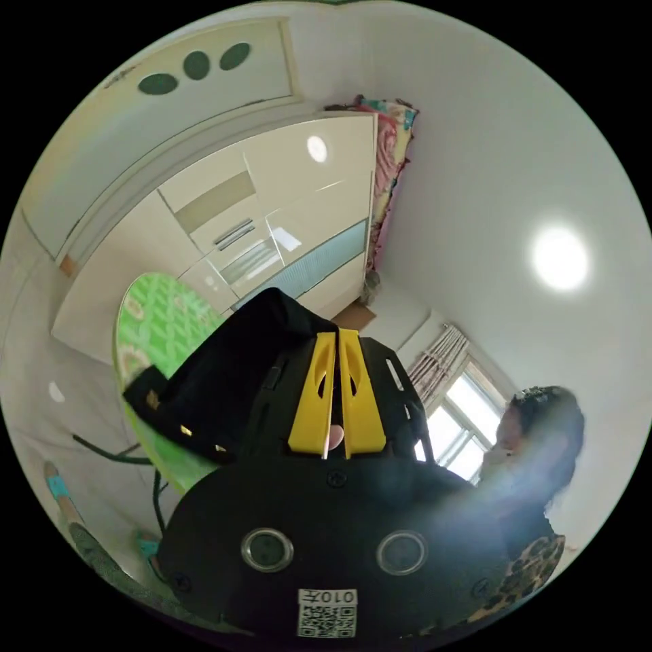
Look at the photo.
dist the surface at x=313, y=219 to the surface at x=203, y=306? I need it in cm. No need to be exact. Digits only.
85
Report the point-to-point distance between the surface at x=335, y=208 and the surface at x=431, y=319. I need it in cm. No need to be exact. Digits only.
227
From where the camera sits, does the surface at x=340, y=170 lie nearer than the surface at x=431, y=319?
Yes.
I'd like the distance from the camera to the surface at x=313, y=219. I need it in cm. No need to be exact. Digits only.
110
